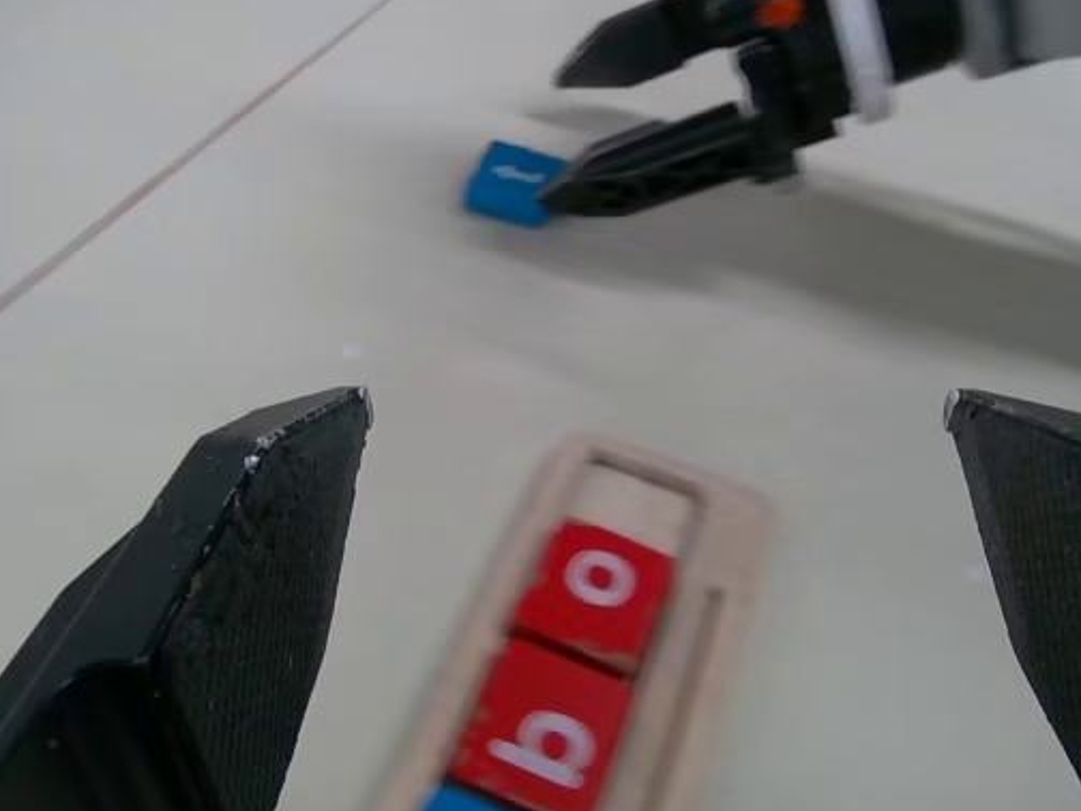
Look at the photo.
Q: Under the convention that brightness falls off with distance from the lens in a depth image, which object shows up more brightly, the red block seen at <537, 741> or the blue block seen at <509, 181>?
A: The red block.
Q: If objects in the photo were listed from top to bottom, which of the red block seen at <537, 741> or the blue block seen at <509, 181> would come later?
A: The red block.
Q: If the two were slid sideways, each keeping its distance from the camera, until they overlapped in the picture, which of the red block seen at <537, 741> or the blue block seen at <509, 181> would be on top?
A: The red block.
